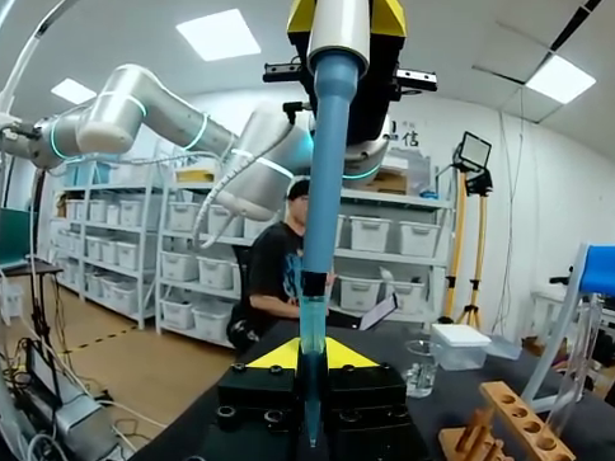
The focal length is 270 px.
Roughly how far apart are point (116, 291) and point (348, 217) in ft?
7.537

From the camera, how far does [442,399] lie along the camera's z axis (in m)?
0.326

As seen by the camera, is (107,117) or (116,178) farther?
(116,178)

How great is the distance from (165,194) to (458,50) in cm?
277.1

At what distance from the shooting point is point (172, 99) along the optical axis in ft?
1.617

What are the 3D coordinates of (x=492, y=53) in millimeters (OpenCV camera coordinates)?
(1476, -1465, 1426)

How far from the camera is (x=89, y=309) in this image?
2.135 meters

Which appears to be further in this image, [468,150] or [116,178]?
[116,178]

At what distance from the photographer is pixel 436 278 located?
207.1 centimetres

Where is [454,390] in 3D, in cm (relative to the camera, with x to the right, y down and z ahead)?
(25.1, 27.2, 34.8)

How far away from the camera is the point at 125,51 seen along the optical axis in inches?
69.89

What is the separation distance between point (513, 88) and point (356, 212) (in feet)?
6.732

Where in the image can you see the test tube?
(311, 329)

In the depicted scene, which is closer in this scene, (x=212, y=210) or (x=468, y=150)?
(x=468, y=150)

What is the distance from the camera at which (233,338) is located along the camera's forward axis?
1304 mm

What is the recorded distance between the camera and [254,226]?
1.973 m

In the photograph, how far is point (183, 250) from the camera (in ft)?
8.407

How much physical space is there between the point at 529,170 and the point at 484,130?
67.4cm
